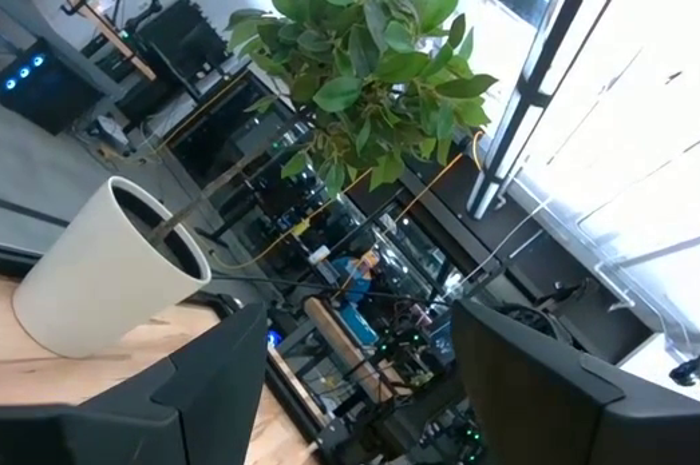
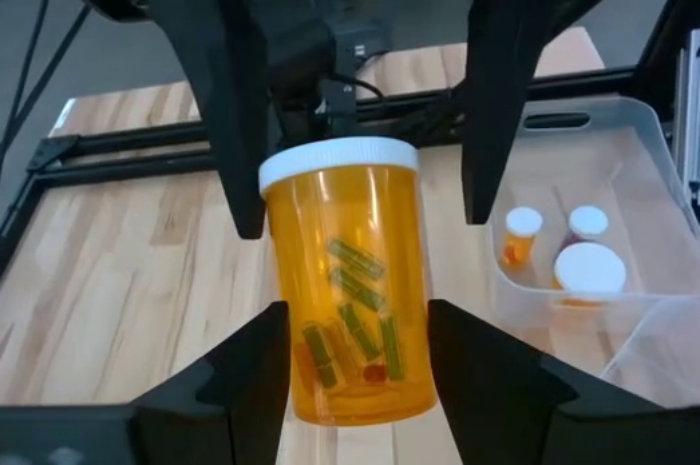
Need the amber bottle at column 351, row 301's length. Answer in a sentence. Tip to tip, the amber bottle at column 351, row 301 measures about 67 mm.
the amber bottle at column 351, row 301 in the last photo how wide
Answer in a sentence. The amber bottle at column 351, row 301 in the last photo is roughly 36 mm across.
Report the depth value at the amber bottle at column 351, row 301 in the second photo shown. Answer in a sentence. The distance between the lens and the amber bottle at column 351, row 301 in the second photo shown is 100 mm.
